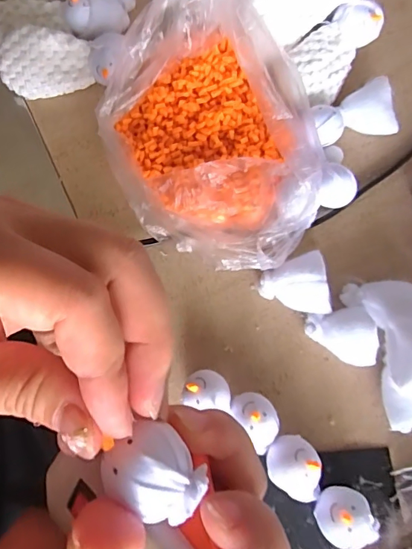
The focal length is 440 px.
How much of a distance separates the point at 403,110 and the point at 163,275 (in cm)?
19.2

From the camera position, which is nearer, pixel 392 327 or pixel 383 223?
pixel 392 327

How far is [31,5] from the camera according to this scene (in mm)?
244

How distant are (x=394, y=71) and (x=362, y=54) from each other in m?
0.03

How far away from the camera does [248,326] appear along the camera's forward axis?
0.871 ft

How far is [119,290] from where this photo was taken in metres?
0.13

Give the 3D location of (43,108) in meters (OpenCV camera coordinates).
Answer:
(-0.108, -0.111, 0.267)

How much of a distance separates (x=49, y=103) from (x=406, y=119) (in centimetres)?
23.7

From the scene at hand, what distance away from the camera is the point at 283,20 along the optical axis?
0.25 metres

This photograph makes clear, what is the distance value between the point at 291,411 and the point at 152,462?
14.6 cm

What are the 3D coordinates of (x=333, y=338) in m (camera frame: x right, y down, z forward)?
(0.067, 0.031, 0.252)

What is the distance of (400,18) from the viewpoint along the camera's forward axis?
296 mm

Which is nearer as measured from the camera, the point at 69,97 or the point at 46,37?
the point at 46,37

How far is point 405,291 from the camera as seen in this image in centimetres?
25.5

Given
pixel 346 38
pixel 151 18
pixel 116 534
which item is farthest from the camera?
pixel 346 38

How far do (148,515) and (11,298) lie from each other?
0.241ft

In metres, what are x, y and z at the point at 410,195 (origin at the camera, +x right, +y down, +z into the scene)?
(0.126, -0.052, 0.282)

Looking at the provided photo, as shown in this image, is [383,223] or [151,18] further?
[383,223]

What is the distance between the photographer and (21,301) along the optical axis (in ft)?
0.37

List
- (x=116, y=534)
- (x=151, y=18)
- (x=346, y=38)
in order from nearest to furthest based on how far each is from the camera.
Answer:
(x=116, y=534)
(x=151, y=18)
(x=346, y=38)

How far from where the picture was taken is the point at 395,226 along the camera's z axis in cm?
28.1

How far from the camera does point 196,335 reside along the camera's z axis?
262 millimetres

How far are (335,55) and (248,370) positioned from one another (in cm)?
19.9
